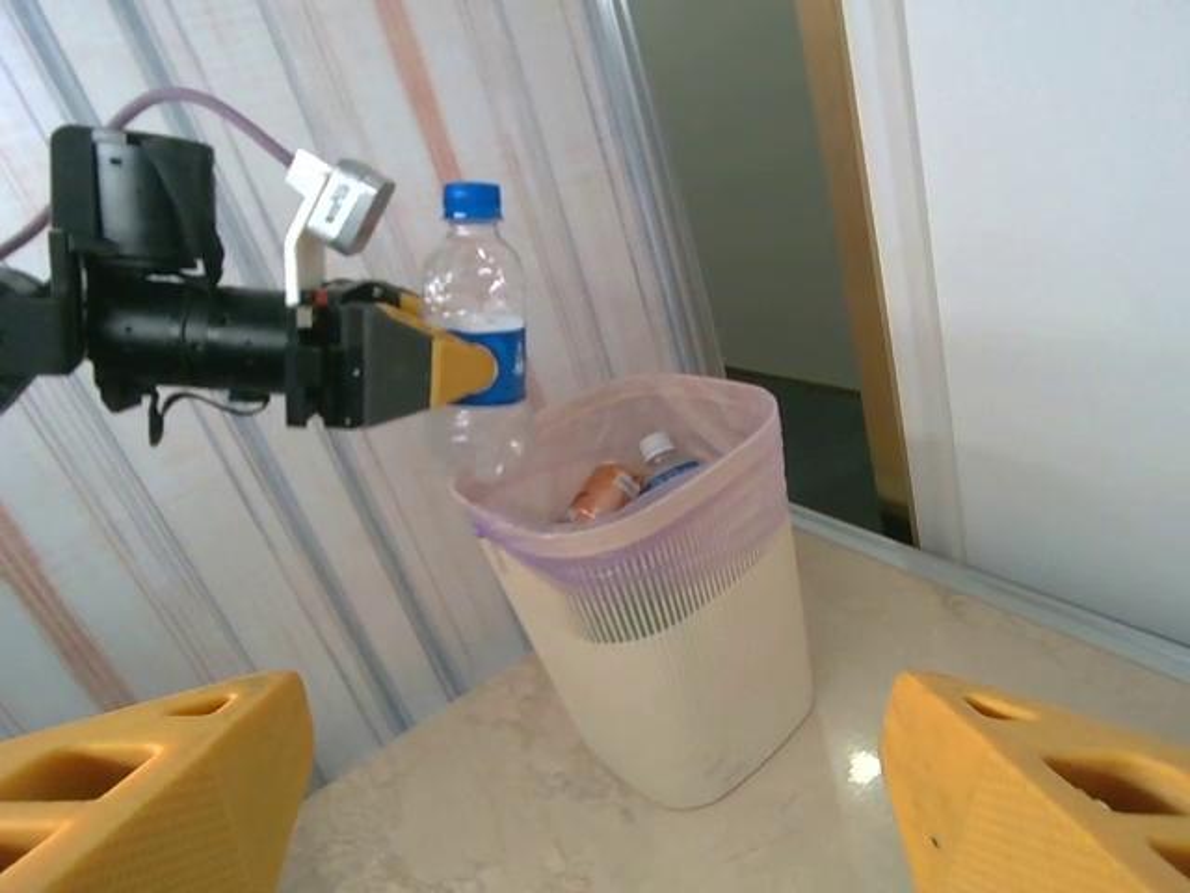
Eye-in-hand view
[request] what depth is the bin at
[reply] About 0.543 m
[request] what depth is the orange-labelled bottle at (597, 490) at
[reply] About 0.704 m
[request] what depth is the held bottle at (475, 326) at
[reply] About 0.378 m
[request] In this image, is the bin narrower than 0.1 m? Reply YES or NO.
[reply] NO
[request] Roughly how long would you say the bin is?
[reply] About 0.390 m
